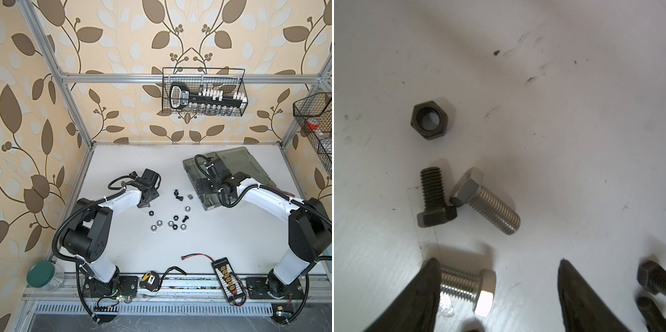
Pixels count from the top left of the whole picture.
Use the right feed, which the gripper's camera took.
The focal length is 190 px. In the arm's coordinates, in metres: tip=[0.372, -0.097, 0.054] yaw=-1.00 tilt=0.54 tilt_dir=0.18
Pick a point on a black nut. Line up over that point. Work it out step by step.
Black nut: at (430, 120)
Spot straight below the gripper: (485, 241)
Offset right in the image ≈ -0.038 m
Offset up in the image ≈ 0.080 m
Image right, in the arm's axes = (cos(yaw), sin(yaw)) = (cos(-1.00), sin(-1.00)) = (0.540, -0.841)
Image up, in the arm's axes = (-sin(yaw), cos(yaw)) = (0.841, 0.540)
Move = offset right * image right + offset up * image up = -0.038 * (0.540, -0.841) + 0.080 * (0.841, 0.540) = (0.047, 0.075) m
Goal = tip + move = (0.372, -0.097) + (0.047, 0.075) = (0.419, -0.022) m
Length of the move = sqrt(0.047^2 + 0.075^2) = 0.089 m
Lined up before moving (within 0.02 m)? 0.089 >= 0.02, so no
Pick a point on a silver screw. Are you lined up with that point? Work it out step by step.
Silver screw: at (469, 287)
Spot straight below the gripper: (485, 241)
Offset right in the image ≈ -0.012 m
Offset up in the image ≈ -0.022 m
Image right, in the arm's axes = (cos(yaw), sin(yaw)) = (cos(-1.00), sin(-1.00)) = (0.540, -0.841)
Image up, in the arm's axes = (-sin(yaw), cos(yaw)) = (0.841, 0.540)
Move = offset right * image right + offset up * image up = -0.012 * (0.540, -0.841) + (-0.022) * (0.841, 0.540) = (-0.025, -0.002) m
Goal = tip + move = (0.372, -0.097) + (-0.025, -0.002) = (0.347, -0.099) m
Length of the move = sqrt((-0.025)^2 + (-0.002)^2) = 0.025 m
Lined up (within 0.02 m)? 0.025 >= 0.02, so no
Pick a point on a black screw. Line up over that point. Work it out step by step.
Black screw: at (435, 201)
Spot straight below the gripper: (485, 241)
Offset right in the image ≈ -0.034 m
Offset up in the image ≈ 0.031 m
Image right, in the arm's axes = (cos(yaw), sin(yaw)) = (cos(-1.00), sin(-1.00)) = (0.540, -0.841)
Image up, in the arm's axes = (-sin(yaw), cos(yaw)) = (0.841, 0.540)
Move = offset right * image right + offset up * image up = -0.034 * (0.540, -0.841) + 0.031 * (0.841, 0.540) = (0.008, 0.045) m
Goal = tip + move = (0.372, -0.097) + (0.008, 0.045) = (0.380, -0.052) m
Length of the move = sqrt(0.008^2 + 0.045^2) = 0.046 m
Lined up before moving (within 0.02 m)? 0.046 >= 0.02, so no
